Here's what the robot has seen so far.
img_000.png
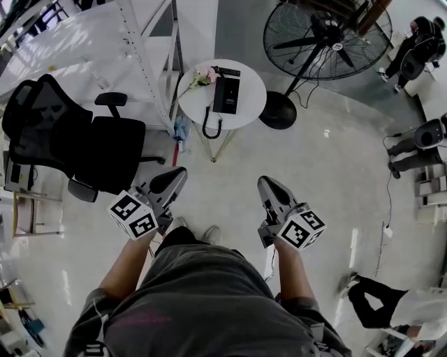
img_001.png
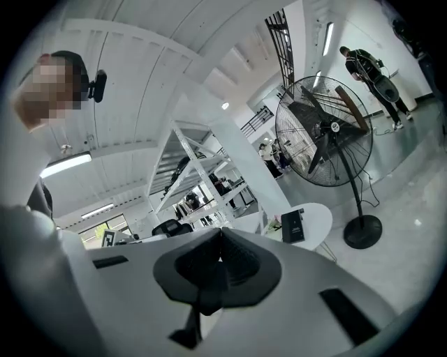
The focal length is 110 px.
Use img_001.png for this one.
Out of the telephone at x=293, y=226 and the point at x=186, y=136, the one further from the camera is the point at x=186, y=136.
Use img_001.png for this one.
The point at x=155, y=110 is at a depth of 149 cm.
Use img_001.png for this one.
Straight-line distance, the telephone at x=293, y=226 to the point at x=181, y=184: 125 cm.
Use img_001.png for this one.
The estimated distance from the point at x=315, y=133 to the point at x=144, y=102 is 219 cm.
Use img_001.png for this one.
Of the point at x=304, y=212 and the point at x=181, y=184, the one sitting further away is the point at x=181, y=184.
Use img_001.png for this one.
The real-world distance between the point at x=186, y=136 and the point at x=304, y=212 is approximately 137 cm.
